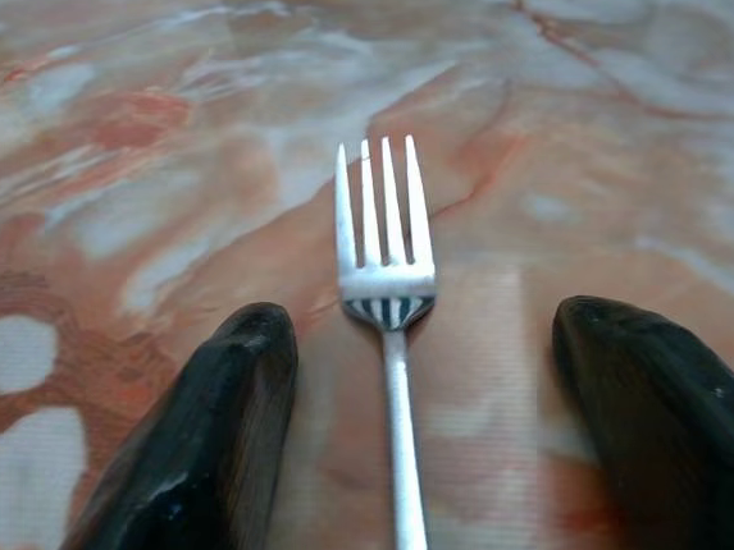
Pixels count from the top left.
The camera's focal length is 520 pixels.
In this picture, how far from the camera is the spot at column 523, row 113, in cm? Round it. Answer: 18 cm.
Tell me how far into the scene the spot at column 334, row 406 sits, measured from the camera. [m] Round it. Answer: 0.10 m.
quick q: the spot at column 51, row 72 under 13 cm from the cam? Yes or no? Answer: No.
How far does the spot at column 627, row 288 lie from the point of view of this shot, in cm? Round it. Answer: 12 cm.
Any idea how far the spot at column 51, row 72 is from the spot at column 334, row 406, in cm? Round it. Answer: 21 cm.
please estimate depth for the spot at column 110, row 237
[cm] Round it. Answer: 15 cm.
